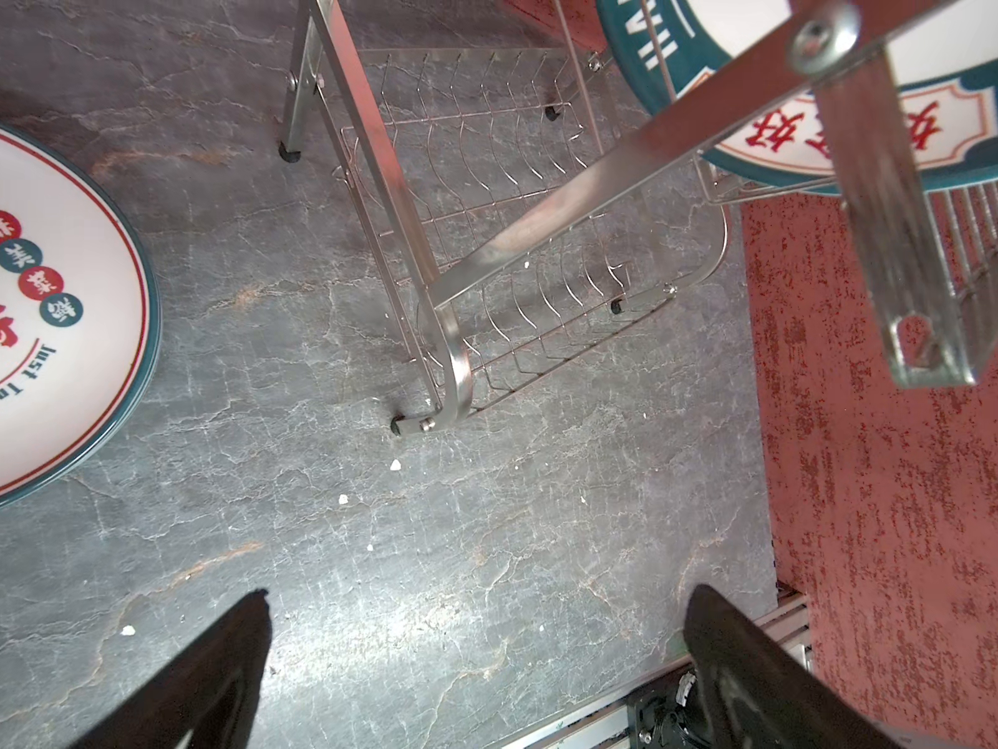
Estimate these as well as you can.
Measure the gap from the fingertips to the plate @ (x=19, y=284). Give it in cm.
30.4 cm
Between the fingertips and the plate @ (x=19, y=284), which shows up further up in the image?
the plate @ (x=19, y=284)
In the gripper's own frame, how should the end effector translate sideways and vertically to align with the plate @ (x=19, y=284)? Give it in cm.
25.4 cm left and 2.3 cm up
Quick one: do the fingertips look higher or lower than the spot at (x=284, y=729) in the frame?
higher
